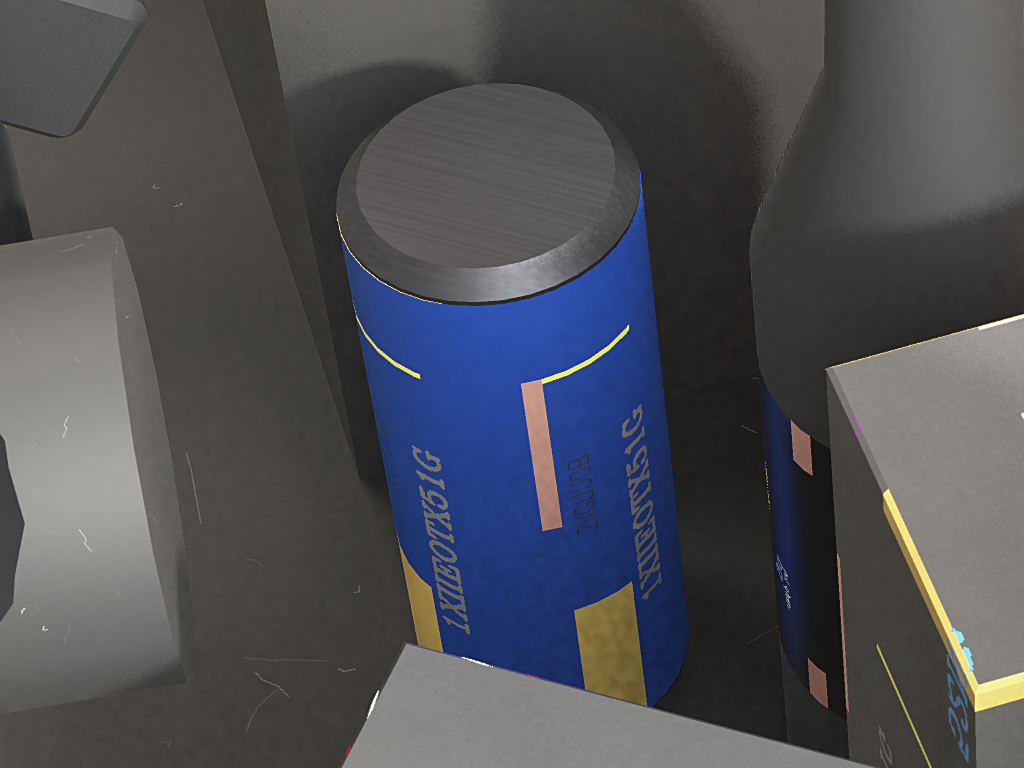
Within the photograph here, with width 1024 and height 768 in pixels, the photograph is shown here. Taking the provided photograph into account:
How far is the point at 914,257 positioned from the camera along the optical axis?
0.620 meters

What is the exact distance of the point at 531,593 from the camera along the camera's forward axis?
720mm

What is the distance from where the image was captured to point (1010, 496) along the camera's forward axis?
53.3cm

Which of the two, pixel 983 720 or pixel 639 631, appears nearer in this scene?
pixel 983 720

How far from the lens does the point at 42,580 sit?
1.741 ft

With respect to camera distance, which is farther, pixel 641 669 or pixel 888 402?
pixel 641 669

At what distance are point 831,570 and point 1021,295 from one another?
2.91 inches

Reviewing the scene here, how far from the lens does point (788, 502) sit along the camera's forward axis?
2.219ft

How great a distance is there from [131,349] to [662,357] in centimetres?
27.0

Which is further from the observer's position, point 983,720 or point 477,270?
point 477,270

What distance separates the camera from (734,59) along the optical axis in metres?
0.754

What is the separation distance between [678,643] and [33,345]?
0.251m

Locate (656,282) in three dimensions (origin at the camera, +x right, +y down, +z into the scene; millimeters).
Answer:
(29, -20, 792)

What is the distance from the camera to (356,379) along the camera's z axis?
2.590ft

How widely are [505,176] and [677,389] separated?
15.1cm

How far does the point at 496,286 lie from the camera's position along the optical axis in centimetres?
66.1

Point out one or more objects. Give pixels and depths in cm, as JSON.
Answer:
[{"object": "can", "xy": [520, 385], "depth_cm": 67.8}]

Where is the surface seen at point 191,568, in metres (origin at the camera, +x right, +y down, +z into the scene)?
(-0.065, 0.038, 0.800)
